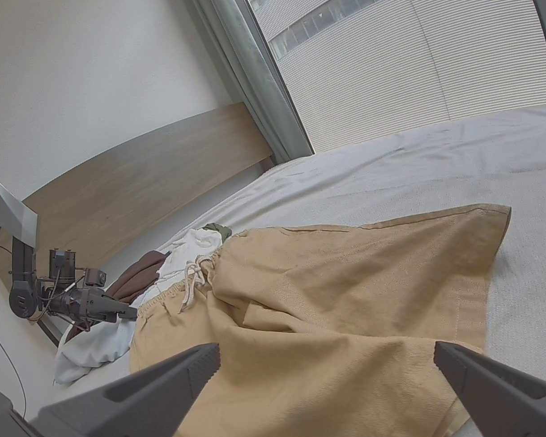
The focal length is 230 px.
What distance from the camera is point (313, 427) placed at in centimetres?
11.3

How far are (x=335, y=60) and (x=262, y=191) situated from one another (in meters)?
0.813

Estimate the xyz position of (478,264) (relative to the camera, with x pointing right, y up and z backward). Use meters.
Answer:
(0.176, -0.040, -0.149)

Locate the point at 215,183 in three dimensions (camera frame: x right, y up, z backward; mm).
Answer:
(-306, 181, -1235)

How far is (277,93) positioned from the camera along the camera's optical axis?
4.083 feet

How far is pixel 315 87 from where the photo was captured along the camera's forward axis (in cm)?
121.3

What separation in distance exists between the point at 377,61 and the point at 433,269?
3.832 ft

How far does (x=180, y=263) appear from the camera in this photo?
493 mm

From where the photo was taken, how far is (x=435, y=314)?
0.469 feet

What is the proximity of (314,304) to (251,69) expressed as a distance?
4.469 ft

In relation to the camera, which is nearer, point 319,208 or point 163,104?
point 319,208

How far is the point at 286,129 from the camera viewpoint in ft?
4.318

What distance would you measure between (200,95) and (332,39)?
804mm

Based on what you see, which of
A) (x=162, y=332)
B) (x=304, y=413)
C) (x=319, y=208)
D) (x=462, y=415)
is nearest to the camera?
(x=462, y=415)

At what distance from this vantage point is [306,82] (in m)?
1.232

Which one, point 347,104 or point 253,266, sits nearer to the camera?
point 253,266

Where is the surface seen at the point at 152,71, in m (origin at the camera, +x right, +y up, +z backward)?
(-0.690, 0.791, -1.122)

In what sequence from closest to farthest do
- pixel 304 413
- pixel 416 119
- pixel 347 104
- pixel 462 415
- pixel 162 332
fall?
1. pixel 462 415
2. pixel 304 413
3. pixel 162 332
4. pixel 416 119
5. pixel 347 104

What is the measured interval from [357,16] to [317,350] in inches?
53.09

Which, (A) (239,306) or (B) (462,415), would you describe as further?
(A) (239,306)

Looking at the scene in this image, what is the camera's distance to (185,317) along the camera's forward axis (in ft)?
1.182

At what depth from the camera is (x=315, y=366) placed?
136mm

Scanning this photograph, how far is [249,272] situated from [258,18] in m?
1.604
